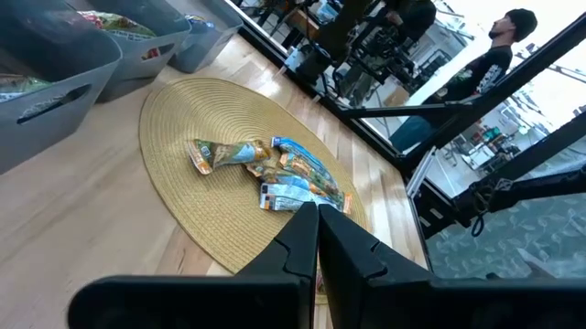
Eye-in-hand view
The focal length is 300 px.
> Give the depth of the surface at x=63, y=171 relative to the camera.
22.4 centimeters
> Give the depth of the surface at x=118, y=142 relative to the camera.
27.5 centimeters
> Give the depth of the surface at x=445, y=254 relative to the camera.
245.0 centimeters
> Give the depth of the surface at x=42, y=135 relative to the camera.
20.5 centimeters
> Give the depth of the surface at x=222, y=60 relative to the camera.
54.9 centimeters
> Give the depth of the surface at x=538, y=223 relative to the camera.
216.3 centimeters
